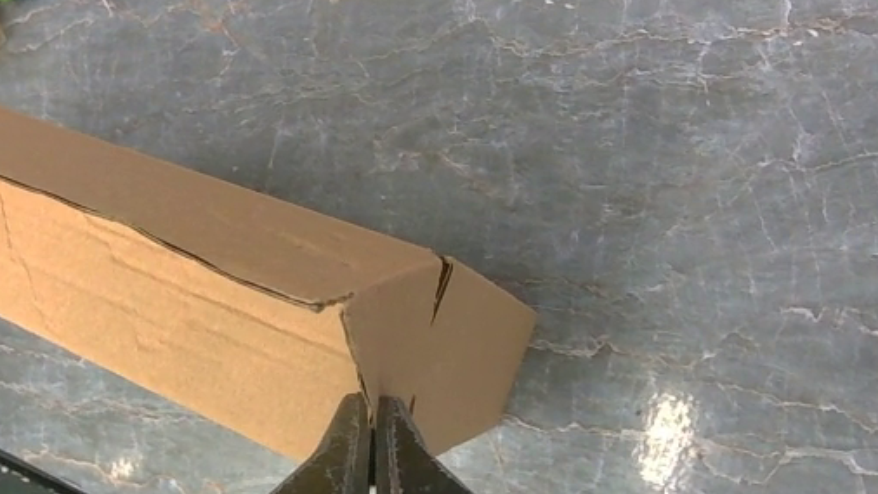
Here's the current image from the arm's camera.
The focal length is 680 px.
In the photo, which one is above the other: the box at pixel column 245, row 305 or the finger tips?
In the photo, the box at pixel column 245, row 305 is above the finger tips.
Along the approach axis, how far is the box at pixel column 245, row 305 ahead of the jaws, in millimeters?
Approx. 27 mm.
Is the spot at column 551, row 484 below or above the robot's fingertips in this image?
The spot at column 551, row 484 appears below the robot's fingertips in the image.
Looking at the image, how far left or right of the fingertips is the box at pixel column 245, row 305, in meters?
0.031 m to the left to line up with the box at pixel column 245, row 305.
